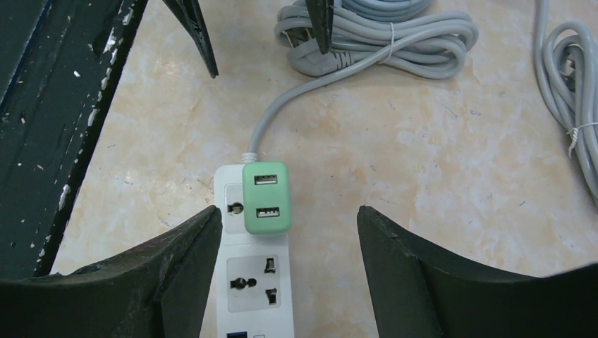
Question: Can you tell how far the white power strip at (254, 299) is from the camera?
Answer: approximately 7.7 inches

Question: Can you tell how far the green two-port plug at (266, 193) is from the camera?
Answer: approximately 6.5 inches

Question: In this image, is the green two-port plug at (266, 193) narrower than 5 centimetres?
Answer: yes

